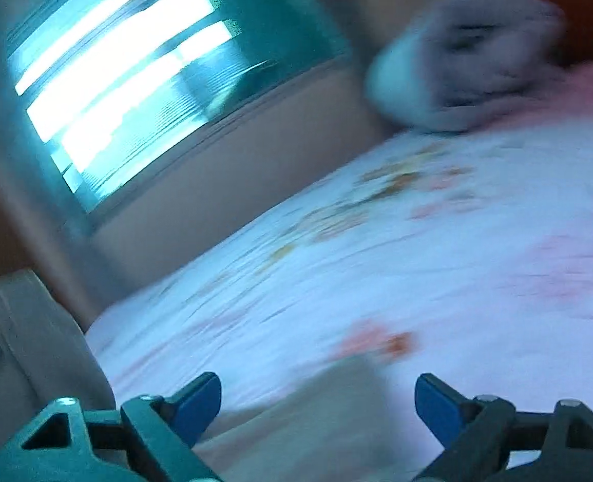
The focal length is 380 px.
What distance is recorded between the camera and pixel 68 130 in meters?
1.836

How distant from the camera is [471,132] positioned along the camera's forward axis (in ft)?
2.697

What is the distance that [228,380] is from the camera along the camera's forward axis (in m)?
0.434

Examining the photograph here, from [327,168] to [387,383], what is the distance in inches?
63.14

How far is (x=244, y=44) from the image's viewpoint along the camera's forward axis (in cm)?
182.2

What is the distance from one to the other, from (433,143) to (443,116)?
0.123 metres

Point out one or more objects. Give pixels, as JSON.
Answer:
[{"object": "window", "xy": [148, 59]}, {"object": "pants", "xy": [25, 331]}]

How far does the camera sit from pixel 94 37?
1.644 metres

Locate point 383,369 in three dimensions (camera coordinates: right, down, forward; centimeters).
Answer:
(7.1, 10.4, 29.3)

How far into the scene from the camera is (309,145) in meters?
1.790

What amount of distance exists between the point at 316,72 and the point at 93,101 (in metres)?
1.202

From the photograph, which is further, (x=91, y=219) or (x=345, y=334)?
(x=91, y=219)

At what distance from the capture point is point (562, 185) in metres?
0.381

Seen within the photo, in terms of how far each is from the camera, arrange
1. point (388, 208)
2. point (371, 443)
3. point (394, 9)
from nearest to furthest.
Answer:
point (371, 443) < point (388, 208) < point (394, 9)

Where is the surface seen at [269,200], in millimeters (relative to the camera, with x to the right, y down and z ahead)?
(-131, -195, 1834)

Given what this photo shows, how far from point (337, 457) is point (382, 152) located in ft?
3.568

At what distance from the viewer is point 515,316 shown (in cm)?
25.4

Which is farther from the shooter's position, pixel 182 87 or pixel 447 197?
pixel 182 87
